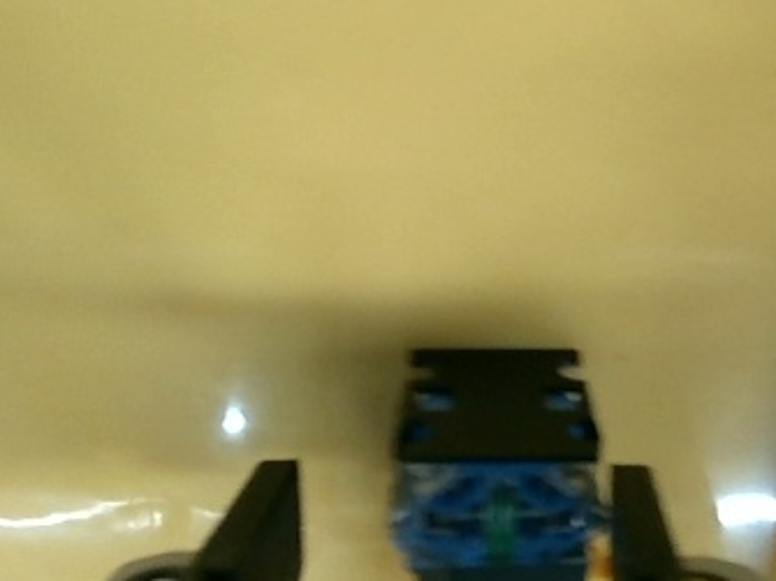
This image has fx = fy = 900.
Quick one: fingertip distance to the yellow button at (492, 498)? ~0.015 m
